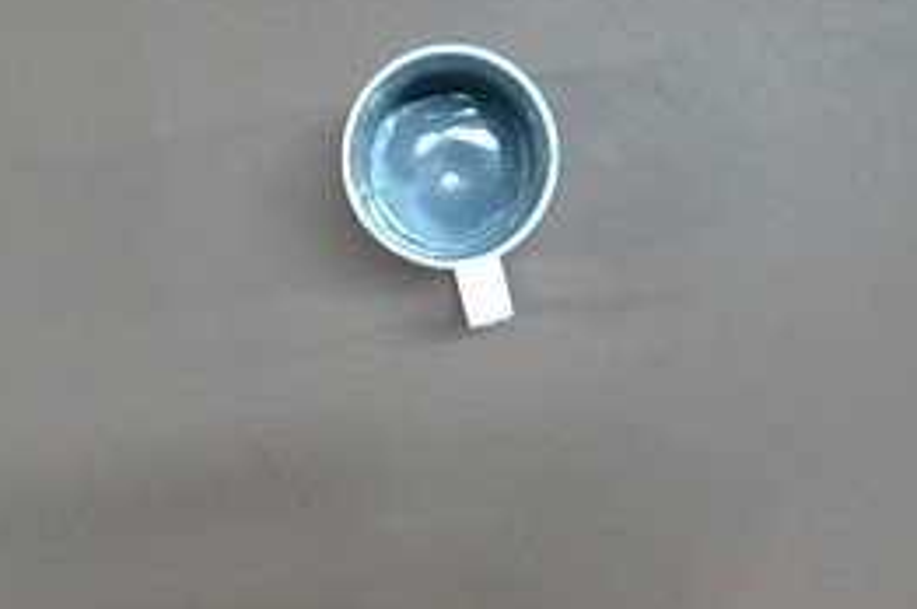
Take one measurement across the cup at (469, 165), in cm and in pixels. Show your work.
True size ≈ 8.7 cm
Opposite edges: (391, 251), (538, 91)
Apparent size = sqrt((538 - 391)^2 + (251 - 91)^2) = 217 px
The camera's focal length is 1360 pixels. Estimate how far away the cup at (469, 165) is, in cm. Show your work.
Depth = focal length * true size / apparent size = 1360 * 8.7 / 217 = 54.5 cm
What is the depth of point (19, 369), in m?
0.61
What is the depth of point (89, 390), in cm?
61.2
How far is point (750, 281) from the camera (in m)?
0.60
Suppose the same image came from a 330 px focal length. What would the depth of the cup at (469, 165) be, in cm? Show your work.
Depth = focal length * true size / apparent size = 330 * 8.7 / 217 = 13.2 cm
